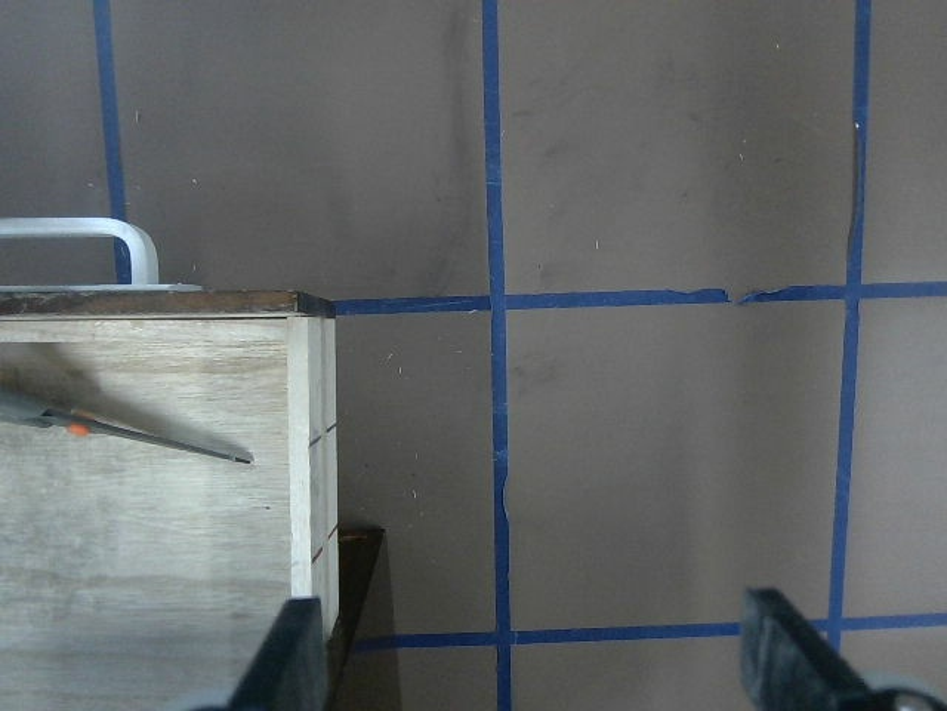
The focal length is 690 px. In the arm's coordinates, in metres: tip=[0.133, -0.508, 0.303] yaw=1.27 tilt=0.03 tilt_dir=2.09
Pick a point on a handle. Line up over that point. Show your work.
Handle: at (67, 228)
Spot straight below the gripper: (488, 408)
Offset right in the image ≈ -0.198 m
Offset up in the image ≈ 0.110 m
Image right, in the arm's axes = (cos(yaw), sin(yaw)) = (cos(1.27), sin(1.27)) = (0.296, 0.955)
Image up, in the arm's axes = (-sin(yaw), cos(yaw)) = (-0.955, 0.296)
Move = offset right × image right + offset up × image up = -0.198 × (0.296, 0.955) + 0.110 × (-0.955, 0.296) = (-0.164, -0.157) m
Target = tip + move = (0.133, -0.508) + (-0.164, -0.157) = (-0.031, -0.665) m
Length of the move = √((-0.164)² + (-0.157)²) = 0.227 m
Lined up before the move (within 0.02 m)? 0.227 ≥ 0.02, so no
